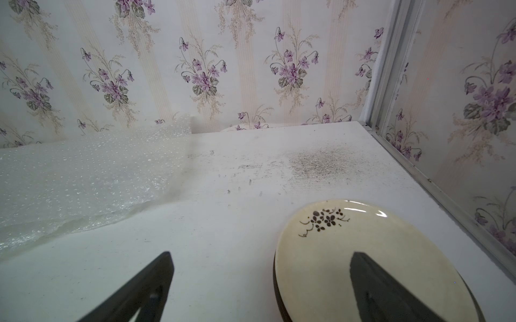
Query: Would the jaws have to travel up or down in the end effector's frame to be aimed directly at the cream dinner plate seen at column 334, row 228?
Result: Down.
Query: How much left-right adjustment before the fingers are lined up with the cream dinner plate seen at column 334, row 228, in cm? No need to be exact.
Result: Right 9 centimeters.
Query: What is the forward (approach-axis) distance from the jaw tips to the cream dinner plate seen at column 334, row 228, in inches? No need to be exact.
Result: 4 inches.
